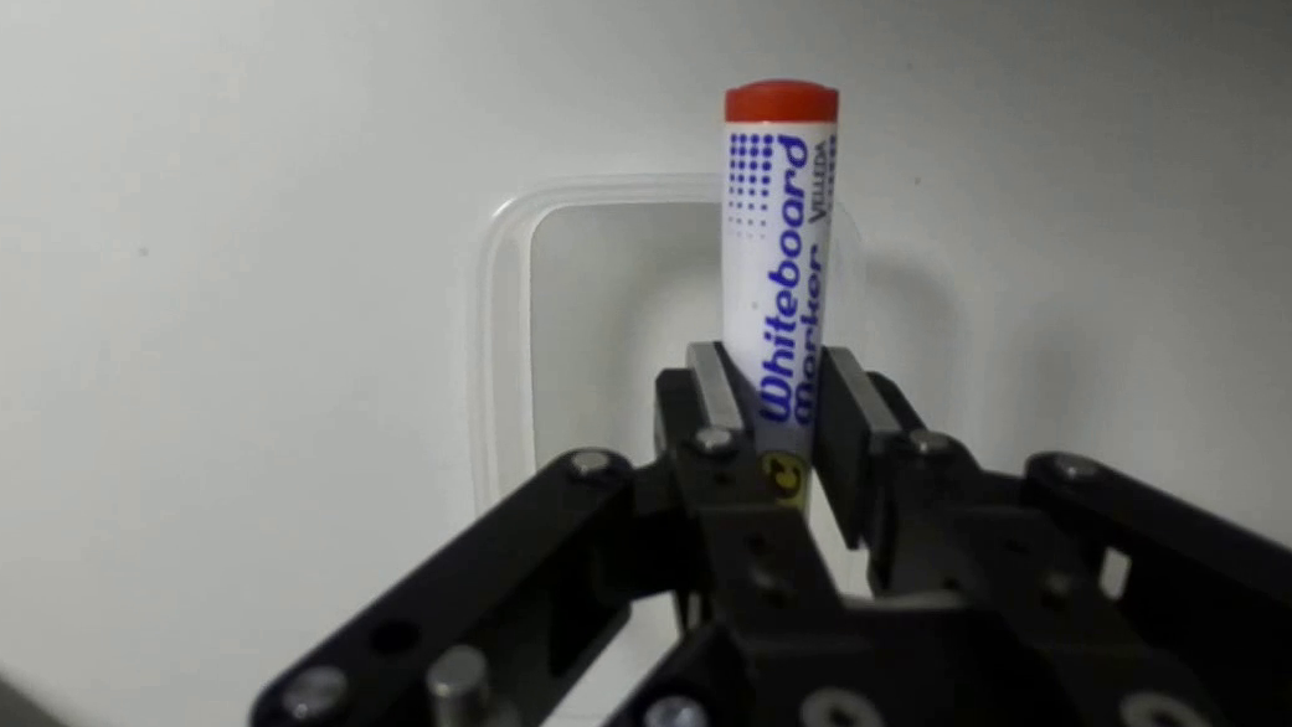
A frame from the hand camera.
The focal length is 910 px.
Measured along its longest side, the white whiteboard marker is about 7 centimeters.
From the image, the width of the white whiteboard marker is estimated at 2 centimeters.
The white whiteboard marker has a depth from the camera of 16 centimeters.
